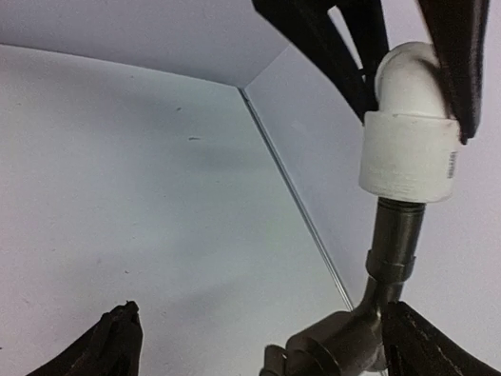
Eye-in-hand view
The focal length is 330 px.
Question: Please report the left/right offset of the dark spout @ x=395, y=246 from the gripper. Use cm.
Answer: Just about 4.7 centimeters right.

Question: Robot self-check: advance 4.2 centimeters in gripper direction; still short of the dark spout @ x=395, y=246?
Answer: No.

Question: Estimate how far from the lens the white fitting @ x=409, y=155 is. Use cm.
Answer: I'd estimate 9.9 centimeters.

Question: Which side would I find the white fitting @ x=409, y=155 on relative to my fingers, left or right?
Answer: For the white fitting @ x=409, y=155, it's right.

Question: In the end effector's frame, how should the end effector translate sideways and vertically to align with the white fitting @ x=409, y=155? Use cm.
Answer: It's 4.6 centimeters right and 4.5 centimeters up.

